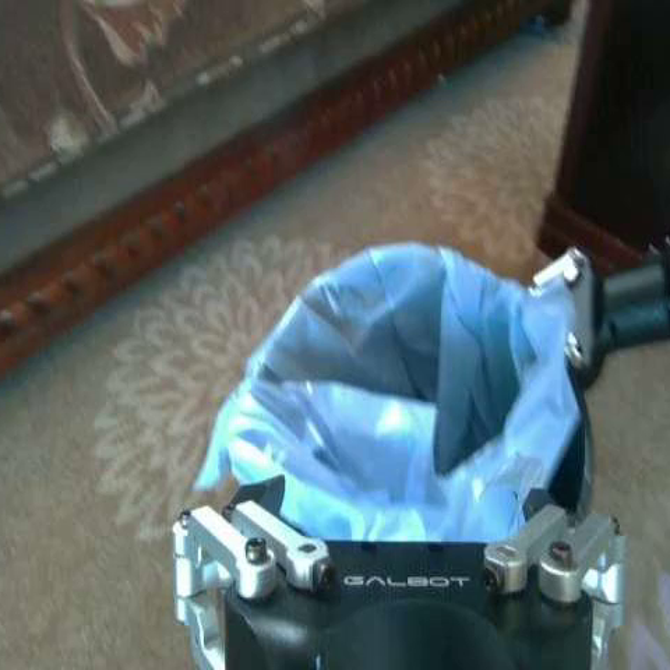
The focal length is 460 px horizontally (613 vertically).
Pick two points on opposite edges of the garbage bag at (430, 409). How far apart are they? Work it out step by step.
True size ≈ 20.8 cm
Opposite edges: (257, 351), (562, 454)
Size in pixels = √((562 - 257)² + (454 - 351)²) = 322 px
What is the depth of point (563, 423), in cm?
27.0
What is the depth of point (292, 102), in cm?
73.4
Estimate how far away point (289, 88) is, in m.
0.721
